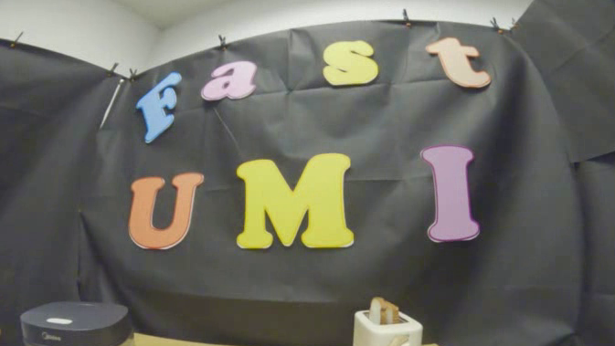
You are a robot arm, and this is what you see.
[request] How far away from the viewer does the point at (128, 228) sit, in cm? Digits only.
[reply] 95.5
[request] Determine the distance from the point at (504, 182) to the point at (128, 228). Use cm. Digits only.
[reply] 125.9
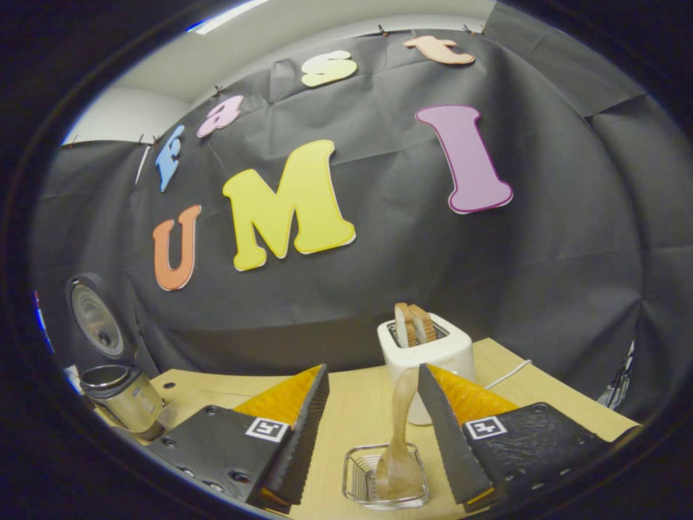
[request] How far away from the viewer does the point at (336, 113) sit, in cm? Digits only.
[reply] 53.1
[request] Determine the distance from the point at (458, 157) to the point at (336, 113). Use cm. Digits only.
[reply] 35.5
